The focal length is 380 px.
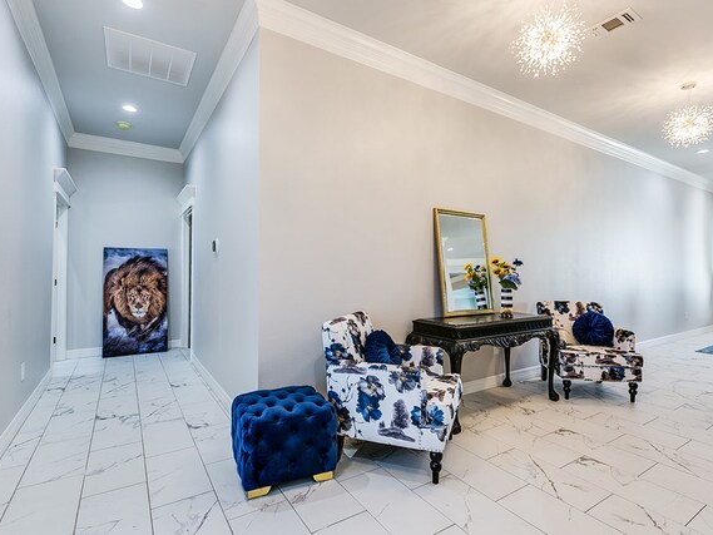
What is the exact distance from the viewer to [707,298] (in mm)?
7506

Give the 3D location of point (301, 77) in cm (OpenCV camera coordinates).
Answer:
(-43, -149, 296)

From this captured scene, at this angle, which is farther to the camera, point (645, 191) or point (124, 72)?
point (645, 191)

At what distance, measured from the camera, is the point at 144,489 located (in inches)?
85.3

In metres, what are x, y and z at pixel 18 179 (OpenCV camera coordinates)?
(-2.64, -0.68, 3.01)

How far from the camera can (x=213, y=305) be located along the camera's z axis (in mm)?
4056

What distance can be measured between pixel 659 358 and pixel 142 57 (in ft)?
23.8

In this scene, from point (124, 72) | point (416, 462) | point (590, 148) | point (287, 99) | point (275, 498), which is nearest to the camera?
point (275, 498)

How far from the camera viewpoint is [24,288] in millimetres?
3207

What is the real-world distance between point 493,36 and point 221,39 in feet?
7.41

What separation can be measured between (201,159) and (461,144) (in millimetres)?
3183

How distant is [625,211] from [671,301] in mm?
2206

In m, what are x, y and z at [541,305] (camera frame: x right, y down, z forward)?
(2.09, 0.42, 4.22)

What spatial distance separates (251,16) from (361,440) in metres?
3.13

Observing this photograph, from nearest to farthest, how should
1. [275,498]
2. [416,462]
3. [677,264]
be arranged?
[275,498] < [416,462] < [677,264]

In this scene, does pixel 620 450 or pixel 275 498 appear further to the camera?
pixel 620 450

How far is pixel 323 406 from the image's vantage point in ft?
7.32

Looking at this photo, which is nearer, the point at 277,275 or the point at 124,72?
the point at 277,275

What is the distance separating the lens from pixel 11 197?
286 cm

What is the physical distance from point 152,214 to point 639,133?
23.3ft

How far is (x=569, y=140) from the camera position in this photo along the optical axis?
192 inches

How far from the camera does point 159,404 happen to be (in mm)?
3535

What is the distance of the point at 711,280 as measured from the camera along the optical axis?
7.60 metres
